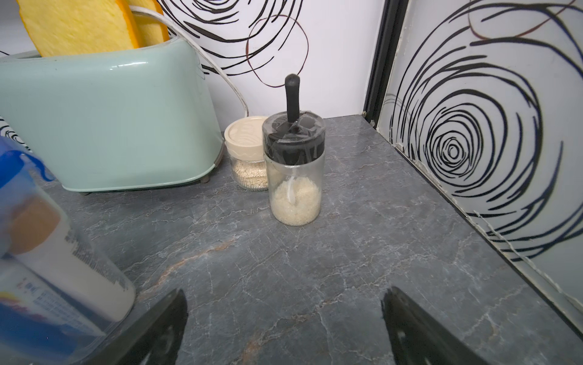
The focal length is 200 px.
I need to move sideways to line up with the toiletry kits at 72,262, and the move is 13.9 cm to the left.
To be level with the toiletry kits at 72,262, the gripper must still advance 3.2 cm.
